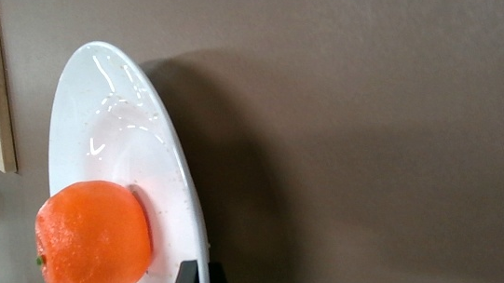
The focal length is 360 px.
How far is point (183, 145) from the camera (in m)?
0.198
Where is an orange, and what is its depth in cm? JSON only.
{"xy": [92, 233], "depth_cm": 19.3}
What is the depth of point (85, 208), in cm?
19.8
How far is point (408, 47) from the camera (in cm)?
10.6
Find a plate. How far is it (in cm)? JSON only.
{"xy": [113, 133], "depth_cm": 23.1}
